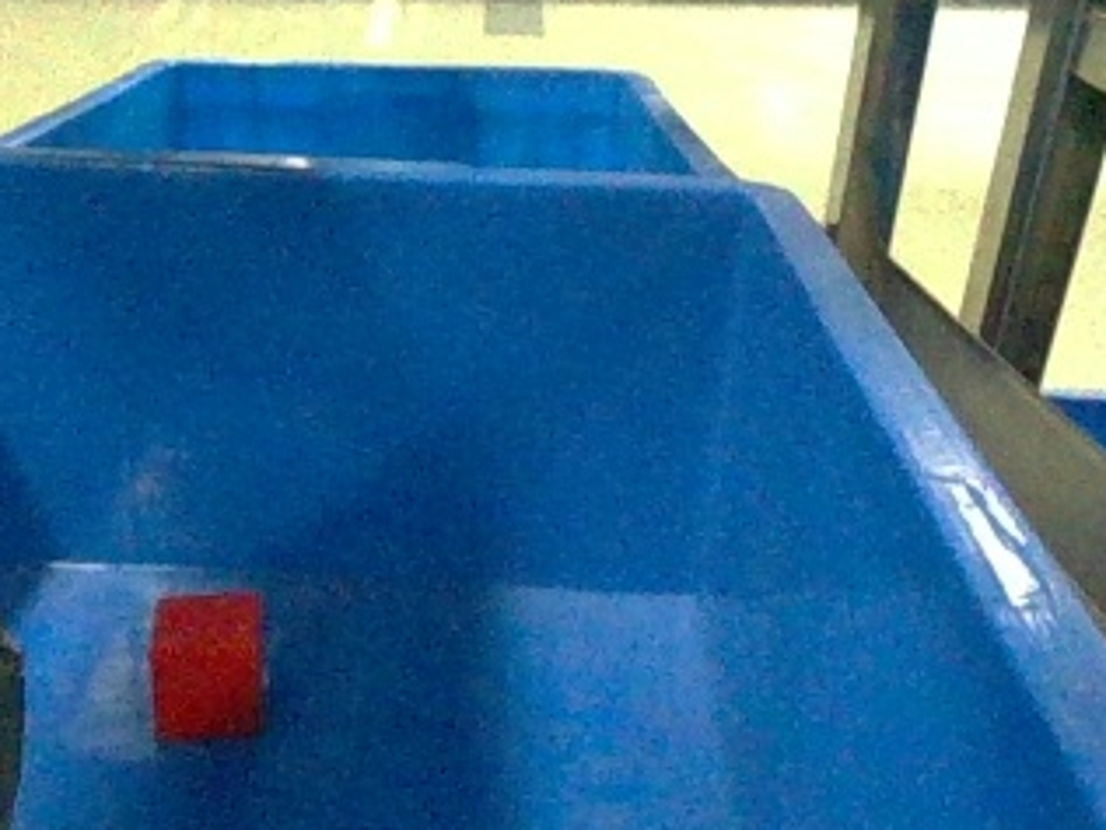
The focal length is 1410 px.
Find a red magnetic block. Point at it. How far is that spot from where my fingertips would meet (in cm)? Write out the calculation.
Where the fingertips would meet: pixel (601, 682), depth: about 10.1 cm
Red magnetic block: pixel (204, 632), depth: about 46.5 cm
Forward = object depth - fingertip depth = 46.5 - 10.1 = 36.4 cm
Right of the fingertips: about -9.9 cm
Down from the fingertips: about 6.6 cm
Straight-line distance = sqrt(forward^2 + right^2 + down^2) = sqrt(36.4^2 + (-9.9)^2 + 6.6^2) = 38.3 cm
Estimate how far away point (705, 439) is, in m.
0.53
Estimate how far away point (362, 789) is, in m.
0.45
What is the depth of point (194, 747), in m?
0.47
